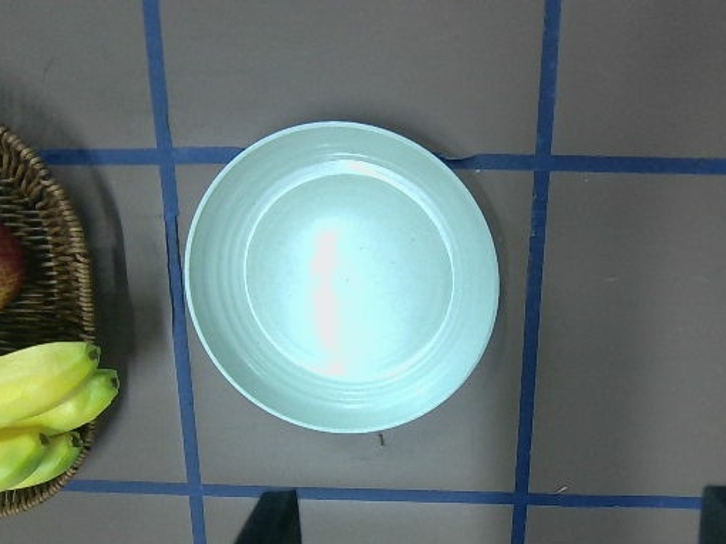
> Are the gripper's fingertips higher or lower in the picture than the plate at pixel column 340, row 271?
Lower.
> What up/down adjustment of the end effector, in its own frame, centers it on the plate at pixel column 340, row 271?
Up by 2.6 cm.
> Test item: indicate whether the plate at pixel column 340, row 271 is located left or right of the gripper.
Left!
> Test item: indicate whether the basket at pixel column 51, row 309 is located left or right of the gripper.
Left!
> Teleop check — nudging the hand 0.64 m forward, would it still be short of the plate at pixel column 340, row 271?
No.
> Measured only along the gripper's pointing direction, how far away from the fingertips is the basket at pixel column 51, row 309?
Approximately 27.9 cm.
